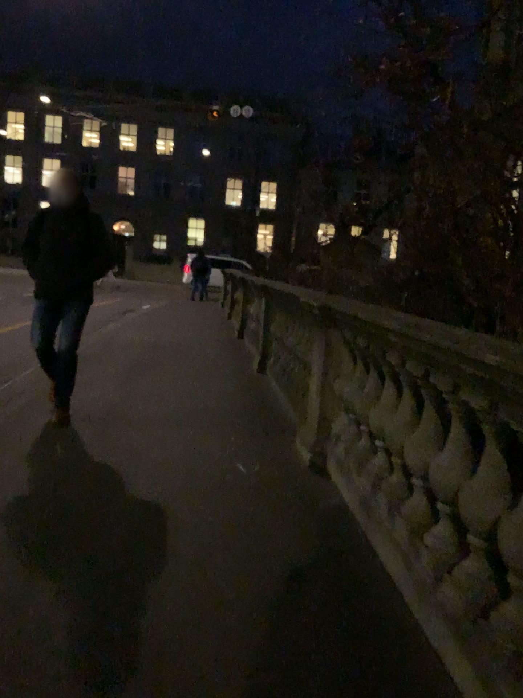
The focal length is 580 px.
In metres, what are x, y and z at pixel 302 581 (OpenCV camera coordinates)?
(0.17, 0.97, 2.37)

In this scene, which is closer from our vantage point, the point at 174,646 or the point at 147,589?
the point at 174,646

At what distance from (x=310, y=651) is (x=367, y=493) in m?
1.13

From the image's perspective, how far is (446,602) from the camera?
196 centimetres

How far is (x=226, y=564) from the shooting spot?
2.47 m

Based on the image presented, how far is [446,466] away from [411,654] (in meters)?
0.65

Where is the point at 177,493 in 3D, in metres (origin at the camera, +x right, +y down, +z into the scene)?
(-0.45, 0.83, 3.18)

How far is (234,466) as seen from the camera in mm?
3652

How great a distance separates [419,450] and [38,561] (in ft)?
5.43

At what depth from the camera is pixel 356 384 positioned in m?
3.44

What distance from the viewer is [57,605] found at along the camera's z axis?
2.13 metres

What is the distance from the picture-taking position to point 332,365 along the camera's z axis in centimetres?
387

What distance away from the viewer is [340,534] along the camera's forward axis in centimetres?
281

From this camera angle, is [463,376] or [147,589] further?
[147,589]

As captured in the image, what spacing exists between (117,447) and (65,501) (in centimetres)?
90

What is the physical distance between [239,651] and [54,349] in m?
3.01

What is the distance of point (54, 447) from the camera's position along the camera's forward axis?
380 centimetres

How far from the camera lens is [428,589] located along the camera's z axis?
2.14m

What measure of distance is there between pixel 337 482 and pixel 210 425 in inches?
59.4

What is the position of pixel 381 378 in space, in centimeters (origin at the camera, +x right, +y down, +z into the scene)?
(66, 20, 317)
